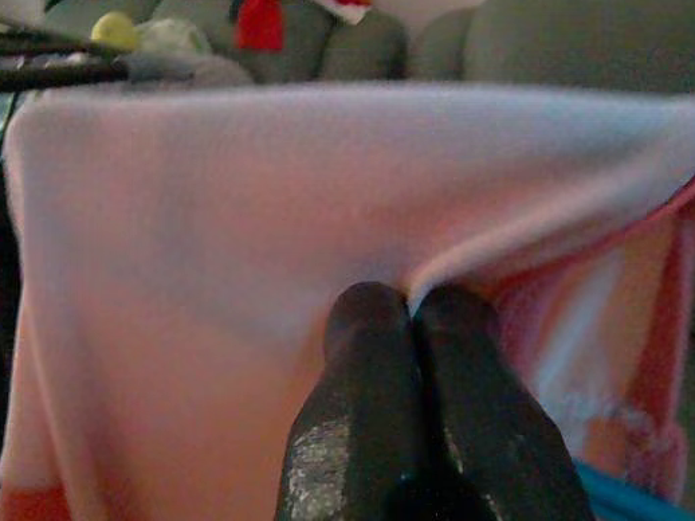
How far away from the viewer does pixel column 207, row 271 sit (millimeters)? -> 106
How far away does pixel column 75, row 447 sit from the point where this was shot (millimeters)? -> 118
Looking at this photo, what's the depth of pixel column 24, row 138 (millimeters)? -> 103
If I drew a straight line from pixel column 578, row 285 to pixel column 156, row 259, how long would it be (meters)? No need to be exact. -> 0.08
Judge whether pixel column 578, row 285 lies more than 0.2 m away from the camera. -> No.
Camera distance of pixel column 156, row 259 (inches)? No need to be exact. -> 4
